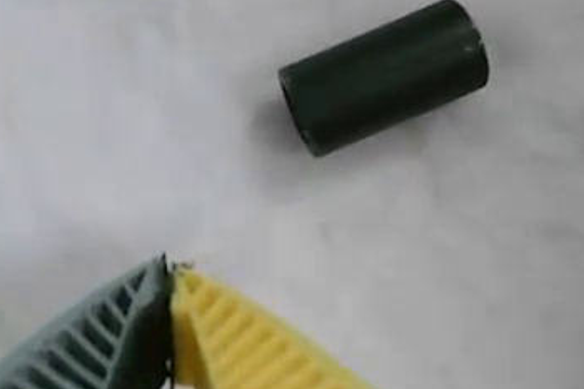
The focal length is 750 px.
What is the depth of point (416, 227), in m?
0.141
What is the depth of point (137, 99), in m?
0.151
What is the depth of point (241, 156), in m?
0.147
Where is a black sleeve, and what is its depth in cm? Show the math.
Pixel: (386, 75)
Endpoints: (291, 116), (481, 36)
Span in pixels = sqrt((481 - 291)**2 + (116 - 36)**2) = 206 px
True span ~ 3.6 cm
Distance = focal length * true span / span in pixels = 750 * 3.6 / 206 = 13.1 cm
